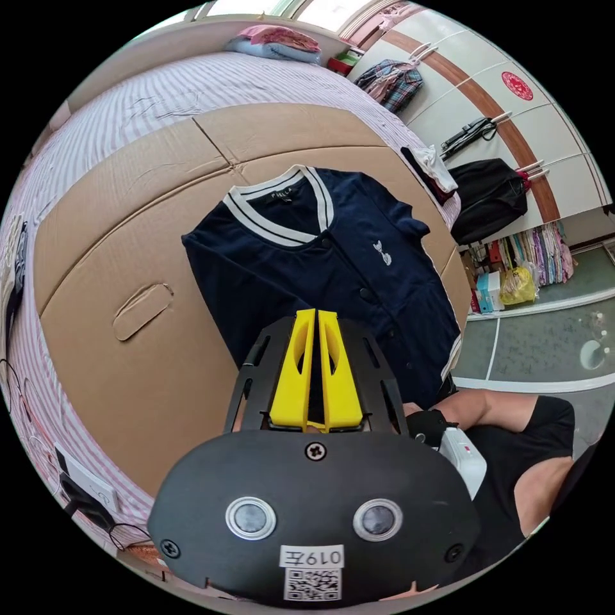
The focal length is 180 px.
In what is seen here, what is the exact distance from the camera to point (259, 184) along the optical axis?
0.365m

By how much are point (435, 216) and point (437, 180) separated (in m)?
0.319

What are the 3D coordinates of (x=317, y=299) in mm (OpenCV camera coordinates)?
(13, -26, 379)

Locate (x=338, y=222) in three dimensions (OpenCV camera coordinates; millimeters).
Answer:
(70, -229, 429)

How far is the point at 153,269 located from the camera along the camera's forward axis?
263 mm

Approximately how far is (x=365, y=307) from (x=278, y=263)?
0.225 m

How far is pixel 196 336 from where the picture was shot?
28.8 cm

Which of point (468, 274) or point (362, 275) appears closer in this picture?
point (362, 275)

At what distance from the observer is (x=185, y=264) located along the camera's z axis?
292mm

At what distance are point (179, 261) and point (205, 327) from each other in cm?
14.2

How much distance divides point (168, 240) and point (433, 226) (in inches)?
39.51

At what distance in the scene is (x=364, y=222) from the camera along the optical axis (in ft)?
1.559

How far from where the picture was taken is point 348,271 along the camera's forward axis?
0.411 metres

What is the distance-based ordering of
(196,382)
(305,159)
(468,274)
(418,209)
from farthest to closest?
1. (468,274)
2. (418,209)
3. (305,159)
4. (196,382)

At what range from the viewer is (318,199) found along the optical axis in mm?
420

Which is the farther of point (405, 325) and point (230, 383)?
point (405, 325)

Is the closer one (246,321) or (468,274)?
(246,321)

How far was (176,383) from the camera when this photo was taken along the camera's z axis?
259 mm

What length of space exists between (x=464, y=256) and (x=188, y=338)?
3.253 m

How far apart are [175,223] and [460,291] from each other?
113.5cm

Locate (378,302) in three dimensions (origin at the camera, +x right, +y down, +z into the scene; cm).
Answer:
(17.0, -2.4, 43.5)

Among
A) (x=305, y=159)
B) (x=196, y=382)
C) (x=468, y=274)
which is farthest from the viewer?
(x=468, y=274)

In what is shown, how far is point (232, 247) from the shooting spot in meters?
0.321
